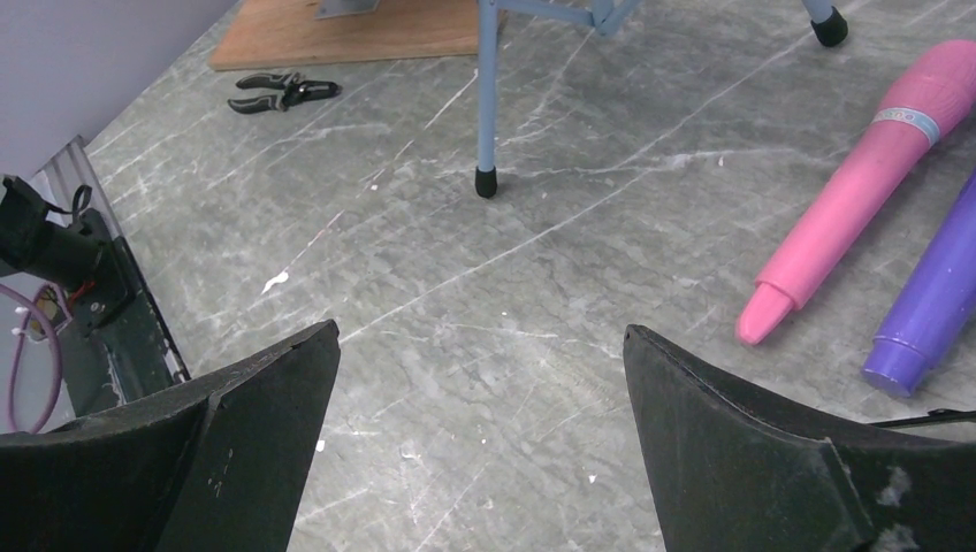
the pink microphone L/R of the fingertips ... Right
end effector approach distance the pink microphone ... 19.5 centimeters
